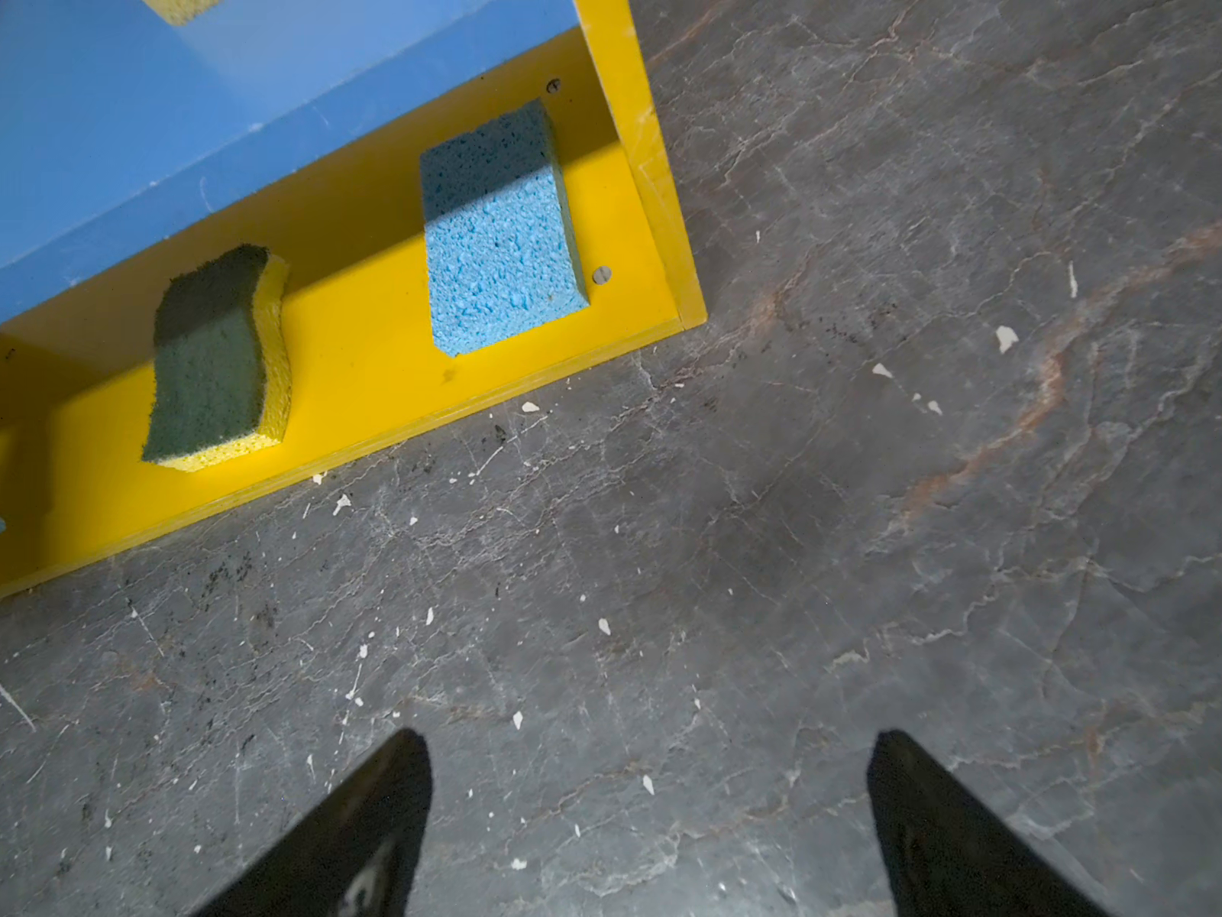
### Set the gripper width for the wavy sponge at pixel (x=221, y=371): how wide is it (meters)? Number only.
0.076

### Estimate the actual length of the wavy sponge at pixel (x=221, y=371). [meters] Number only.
0.116

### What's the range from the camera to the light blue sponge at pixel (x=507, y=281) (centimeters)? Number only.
24.6

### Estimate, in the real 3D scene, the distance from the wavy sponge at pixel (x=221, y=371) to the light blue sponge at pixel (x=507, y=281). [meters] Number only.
0.159

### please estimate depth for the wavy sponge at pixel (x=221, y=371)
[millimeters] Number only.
266

